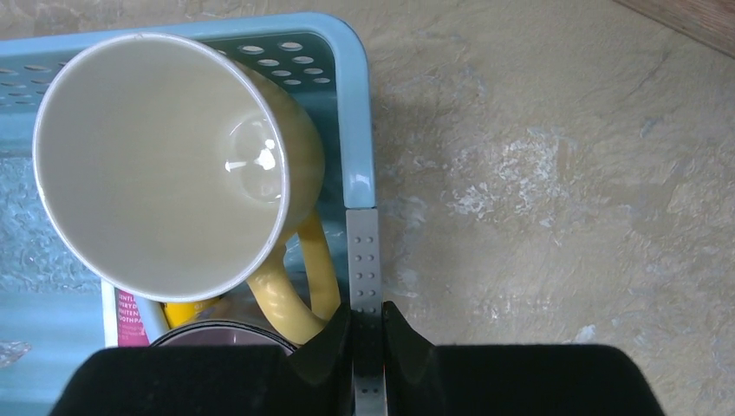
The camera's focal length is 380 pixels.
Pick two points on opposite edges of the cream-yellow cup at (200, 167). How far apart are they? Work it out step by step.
True span ≈ 7.5 cm
Opposite edges: (160, 301), (232, 62)
Span in the image = sqrt((232 - 160)^2 + (301 - 62)^2) = 250 px
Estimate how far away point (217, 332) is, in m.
0.146
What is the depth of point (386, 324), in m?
0.111
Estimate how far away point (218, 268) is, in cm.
12.7
